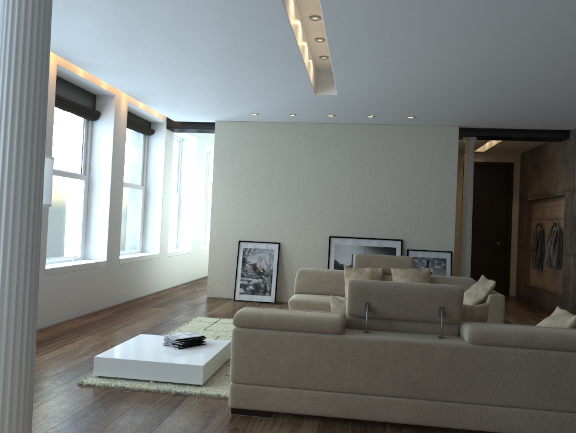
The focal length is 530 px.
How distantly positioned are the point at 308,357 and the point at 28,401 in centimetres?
201

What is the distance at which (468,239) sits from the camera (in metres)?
8.79

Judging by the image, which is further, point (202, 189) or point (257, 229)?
point (202, 189)

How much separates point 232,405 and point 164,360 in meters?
0.88

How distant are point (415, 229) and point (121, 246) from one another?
4763mm

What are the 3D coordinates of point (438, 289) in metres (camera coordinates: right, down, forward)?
(1.02, 0.50, 3.59)

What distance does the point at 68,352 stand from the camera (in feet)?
16.5

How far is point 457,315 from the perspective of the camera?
3602 mm

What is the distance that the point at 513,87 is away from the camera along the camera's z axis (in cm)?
605

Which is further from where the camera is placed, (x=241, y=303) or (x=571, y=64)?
(x=241, y=303)

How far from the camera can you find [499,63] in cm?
522

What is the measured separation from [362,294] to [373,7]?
7.13ft

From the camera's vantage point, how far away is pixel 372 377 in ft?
11.4

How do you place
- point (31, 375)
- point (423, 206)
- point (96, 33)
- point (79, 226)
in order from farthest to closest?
1. point (423, 206)
2. point (79, 226)
3. point (96, 33)
4. point (31, 375)

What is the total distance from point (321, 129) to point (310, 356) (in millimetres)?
5735

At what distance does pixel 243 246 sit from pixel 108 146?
8.89 feet

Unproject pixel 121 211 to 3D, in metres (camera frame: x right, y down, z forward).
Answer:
(-2.45, -0.08, 7.83)

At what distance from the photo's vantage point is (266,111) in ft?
26.5

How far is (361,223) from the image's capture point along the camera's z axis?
862cm

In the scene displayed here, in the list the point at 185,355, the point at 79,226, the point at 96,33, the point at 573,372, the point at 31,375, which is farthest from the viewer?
the point at 79,226

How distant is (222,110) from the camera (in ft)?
26.6

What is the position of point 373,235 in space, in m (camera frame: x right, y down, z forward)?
(1.39, 0.31, 8.59)

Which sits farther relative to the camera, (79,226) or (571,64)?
(79,226)
